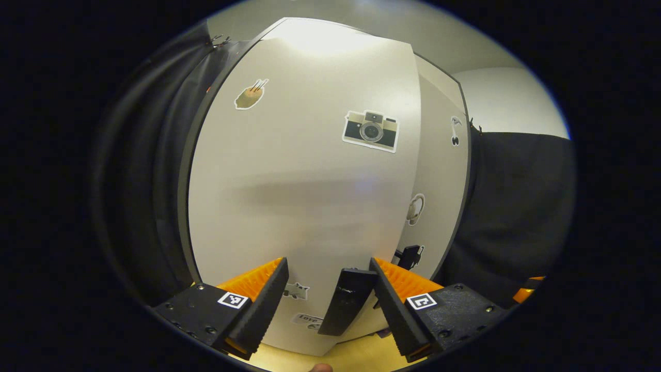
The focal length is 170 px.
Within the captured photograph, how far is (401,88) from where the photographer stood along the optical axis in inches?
5.60

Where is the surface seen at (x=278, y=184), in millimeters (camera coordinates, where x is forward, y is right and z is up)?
(144, -47, 4)

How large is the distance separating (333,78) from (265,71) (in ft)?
0.272

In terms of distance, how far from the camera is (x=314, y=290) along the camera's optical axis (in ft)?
0.501

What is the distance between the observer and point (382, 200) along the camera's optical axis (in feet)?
0.488

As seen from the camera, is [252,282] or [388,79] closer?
[252,282]

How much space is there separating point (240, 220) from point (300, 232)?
6.2 cm

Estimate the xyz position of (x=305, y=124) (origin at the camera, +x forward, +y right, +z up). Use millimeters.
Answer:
(141, -23, 67)

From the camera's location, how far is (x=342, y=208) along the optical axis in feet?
0.485

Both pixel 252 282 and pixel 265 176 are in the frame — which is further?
pixel 265 176

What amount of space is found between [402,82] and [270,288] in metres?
0.255

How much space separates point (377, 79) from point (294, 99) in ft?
0.314

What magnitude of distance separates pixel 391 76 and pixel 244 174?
0.670 feet

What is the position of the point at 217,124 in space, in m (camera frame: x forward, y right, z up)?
(0.136, -0.123, 0.079)

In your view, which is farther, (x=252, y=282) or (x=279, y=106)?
(x=279, y=106)

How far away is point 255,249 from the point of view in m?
0.147

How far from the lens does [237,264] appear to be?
146 millimetres

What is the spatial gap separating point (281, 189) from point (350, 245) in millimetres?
89

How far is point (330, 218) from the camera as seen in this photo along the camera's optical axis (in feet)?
0.485

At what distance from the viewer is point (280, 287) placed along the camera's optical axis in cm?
11.0

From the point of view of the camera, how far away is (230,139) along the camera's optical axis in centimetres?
13.8
